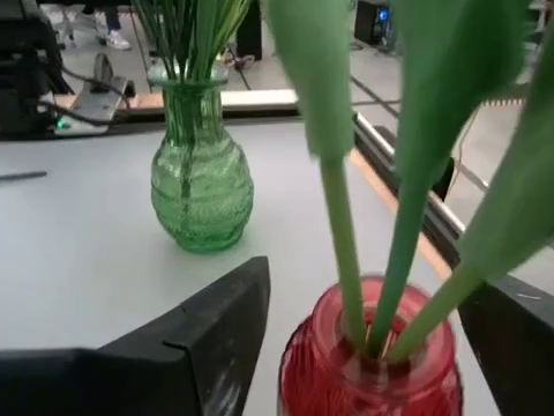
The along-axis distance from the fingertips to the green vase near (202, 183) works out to 0.154 m.
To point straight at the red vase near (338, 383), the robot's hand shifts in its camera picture down.
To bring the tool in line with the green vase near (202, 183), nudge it left.
